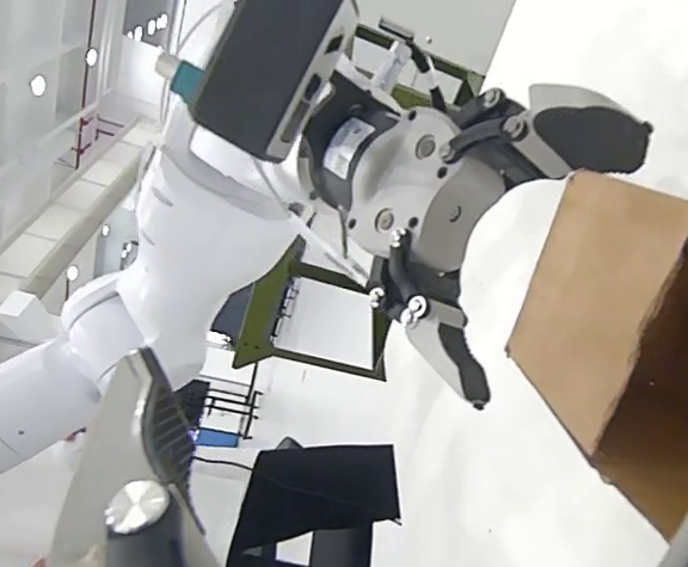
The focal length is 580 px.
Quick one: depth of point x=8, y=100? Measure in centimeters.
613.2 centimeters

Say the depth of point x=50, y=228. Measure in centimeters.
647.5 centimeters

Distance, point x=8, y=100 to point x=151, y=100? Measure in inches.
51.9 inches

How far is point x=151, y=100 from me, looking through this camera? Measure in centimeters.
680.6 centimeters

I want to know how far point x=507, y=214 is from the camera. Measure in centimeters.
45.4 centimeters

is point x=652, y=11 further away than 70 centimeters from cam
no

